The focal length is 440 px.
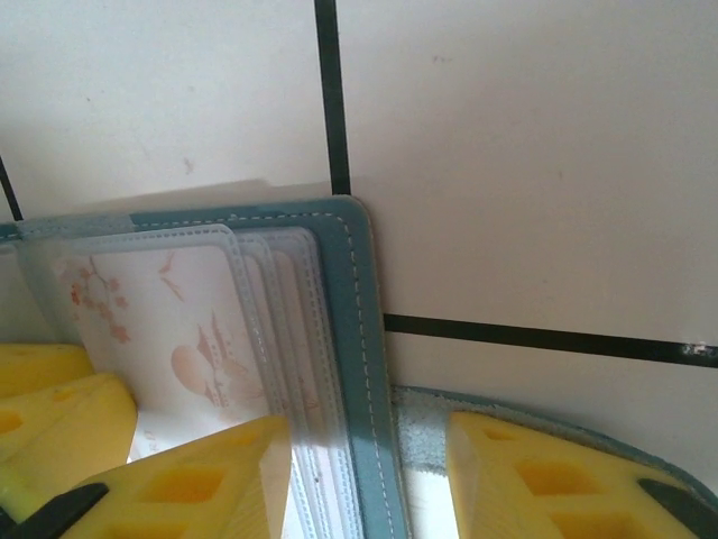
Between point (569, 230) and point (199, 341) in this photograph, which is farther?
point (199, 341)

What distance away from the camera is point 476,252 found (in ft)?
0.26

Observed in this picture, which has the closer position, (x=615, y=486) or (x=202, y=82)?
(x=615, y=486)

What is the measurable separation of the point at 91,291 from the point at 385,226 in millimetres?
72

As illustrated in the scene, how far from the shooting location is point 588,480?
2.53 inches

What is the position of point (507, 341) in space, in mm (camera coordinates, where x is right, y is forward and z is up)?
(28, 83, -13)

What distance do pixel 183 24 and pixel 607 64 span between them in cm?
7.4

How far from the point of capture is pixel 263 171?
0.291 ft

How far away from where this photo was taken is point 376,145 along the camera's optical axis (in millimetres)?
78

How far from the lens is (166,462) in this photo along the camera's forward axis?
71 mm

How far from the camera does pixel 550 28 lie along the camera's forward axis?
6.3 cm

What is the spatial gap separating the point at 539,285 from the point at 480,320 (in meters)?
0.01

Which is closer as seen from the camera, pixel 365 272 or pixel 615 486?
pixel 615 486

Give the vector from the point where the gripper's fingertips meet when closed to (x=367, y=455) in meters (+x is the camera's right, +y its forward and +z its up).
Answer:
(0.000, 0.006, -0.006)

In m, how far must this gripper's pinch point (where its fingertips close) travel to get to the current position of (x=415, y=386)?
0.01

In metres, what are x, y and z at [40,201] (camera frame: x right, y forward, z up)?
(-0.085, 0.117, 0.019)

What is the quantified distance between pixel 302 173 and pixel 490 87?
0.122 ft

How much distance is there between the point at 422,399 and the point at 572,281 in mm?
39

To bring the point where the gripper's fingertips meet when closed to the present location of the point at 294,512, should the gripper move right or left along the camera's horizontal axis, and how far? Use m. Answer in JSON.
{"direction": "left", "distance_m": 0.019}

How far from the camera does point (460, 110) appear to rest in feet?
0.23

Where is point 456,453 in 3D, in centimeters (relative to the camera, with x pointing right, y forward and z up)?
(1.8, 8.4, -3.4)

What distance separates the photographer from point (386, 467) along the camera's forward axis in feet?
0.32

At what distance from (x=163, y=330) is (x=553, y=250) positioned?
83mm

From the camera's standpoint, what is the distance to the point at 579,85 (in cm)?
6.4

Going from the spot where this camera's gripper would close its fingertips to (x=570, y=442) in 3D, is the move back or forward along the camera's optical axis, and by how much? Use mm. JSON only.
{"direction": "back", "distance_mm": 20}
